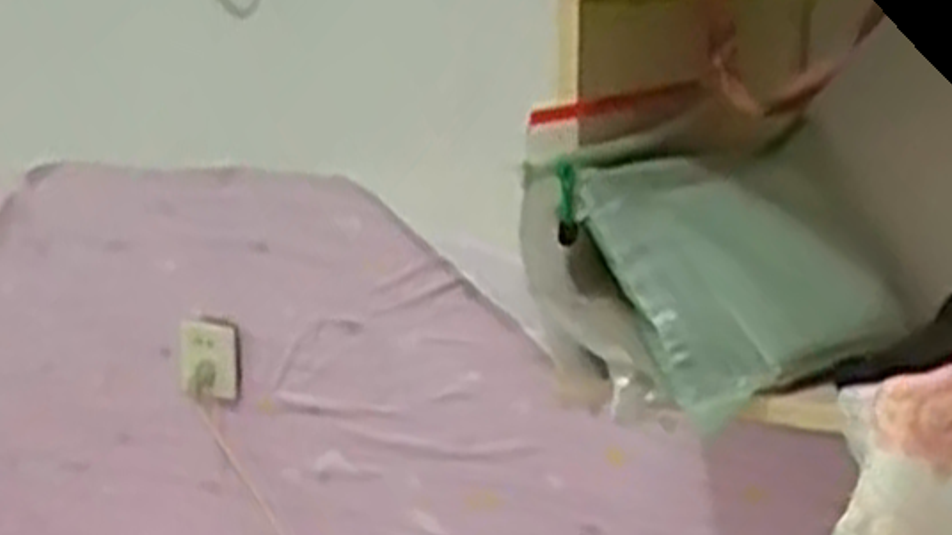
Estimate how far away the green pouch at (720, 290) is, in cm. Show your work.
Endpoints: (590, 167), (717, 428)
True size ≈ 21.7 cm
Apparent size = √((717 - 590)² + (428 - 167)²) = 290 px
Focal length ≈ 1400 px
Distance from the camera = focal length · true size / apparent size = 1400 · 21.7 / 290 = 104.8 cm
